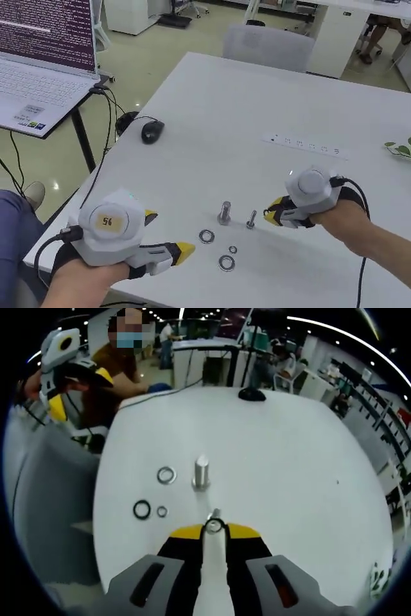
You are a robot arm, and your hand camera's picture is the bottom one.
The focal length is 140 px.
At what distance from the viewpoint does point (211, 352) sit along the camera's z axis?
4.861 ft

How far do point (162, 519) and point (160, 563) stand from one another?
15.5 cm

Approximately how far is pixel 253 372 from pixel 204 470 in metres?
2.05

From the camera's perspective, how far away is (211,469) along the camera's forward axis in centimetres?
25.4

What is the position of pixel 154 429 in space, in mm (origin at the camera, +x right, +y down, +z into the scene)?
(-137, -88, 308)

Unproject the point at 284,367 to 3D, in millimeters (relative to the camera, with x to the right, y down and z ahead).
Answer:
(1031, -1362, 1326)

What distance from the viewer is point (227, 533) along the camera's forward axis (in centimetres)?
8.8

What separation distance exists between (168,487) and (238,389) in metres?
0.47

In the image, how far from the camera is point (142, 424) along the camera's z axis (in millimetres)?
314

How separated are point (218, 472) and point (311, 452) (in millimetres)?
290

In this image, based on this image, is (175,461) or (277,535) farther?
(175,461)

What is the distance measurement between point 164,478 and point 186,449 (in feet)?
0.26

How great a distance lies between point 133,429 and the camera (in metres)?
0.30

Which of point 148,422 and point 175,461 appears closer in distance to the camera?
point 175,461

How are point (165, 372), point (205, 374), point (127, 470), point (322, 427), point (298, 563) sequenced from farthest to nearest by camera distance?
point (165, 372) > point (205, 374) > point (322, 427) > point (127, 470) > point (298, 563)

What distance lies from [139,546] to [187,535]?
0.475 ft

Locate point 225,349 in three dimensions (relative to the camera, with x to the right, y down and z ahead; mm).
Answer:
(58, -455, 391)

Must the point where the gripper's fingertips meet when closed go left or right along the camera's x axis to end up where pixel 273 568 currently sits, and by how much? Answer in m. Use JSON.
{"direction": "right", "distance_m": 0.027}

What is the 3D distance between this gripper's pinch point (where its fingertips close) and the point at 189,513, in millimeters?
87

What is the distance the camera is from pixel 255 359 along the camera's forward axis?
1497mm

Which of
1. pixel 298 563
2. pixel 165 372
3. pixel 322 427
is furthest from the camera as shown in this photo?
pixel 165 372

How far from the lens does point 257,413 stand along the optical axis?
0.38m

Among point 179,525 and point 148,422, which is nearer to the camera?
point 179,525

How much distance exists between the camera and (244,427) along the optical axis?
0.34m

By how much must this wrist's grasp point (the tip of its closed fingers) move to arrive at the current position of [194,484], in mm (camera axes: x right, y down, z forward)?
(-29, -29, 98)

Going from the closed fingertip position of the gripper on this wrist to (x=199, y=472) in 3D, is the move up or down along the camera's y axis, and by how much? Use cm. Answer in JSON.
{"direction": "up", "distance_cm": 5.1}

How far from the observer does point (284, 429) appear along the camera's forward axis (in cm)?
35.4
